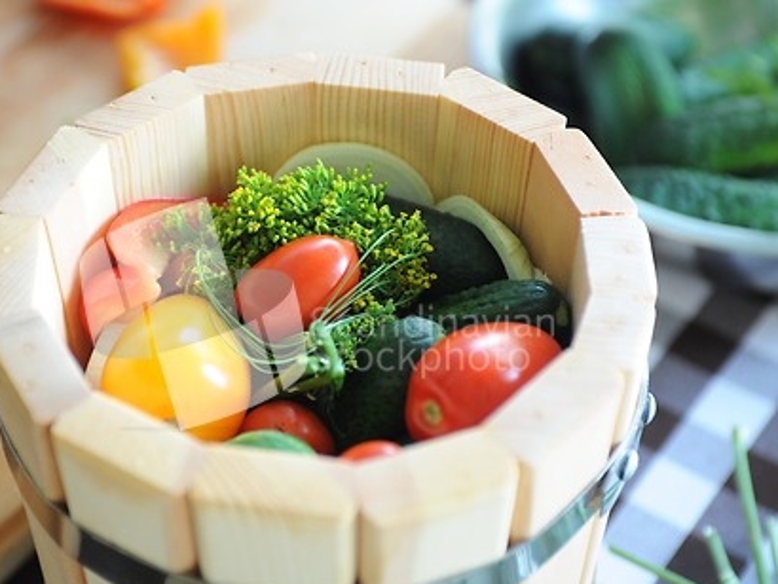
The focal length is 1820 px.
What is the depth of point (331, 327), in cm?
70.6
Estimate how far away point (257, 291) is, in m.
0.721
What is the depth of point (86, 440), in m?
0.614
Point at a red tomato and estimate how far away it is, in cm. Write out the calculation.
Location: (473, 376)
Edges: (407, 418), (543, 330)
Apparent span = sqrt((543 - 407)**2 + (418 - 330)**2) = 162 px
True span ~ 6.0 cm
Distance = focal length * true span / apparent span = 1820 * 6.0 / 162 = 67.4 cm
